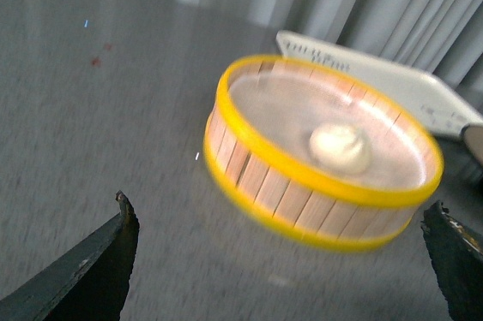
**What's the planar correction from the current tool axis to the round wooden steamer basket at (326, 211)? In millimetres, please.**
49 mm to the right, 94 mm down.

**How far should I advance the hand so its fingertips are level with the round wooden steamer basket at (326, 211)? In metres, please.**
0.115 m.

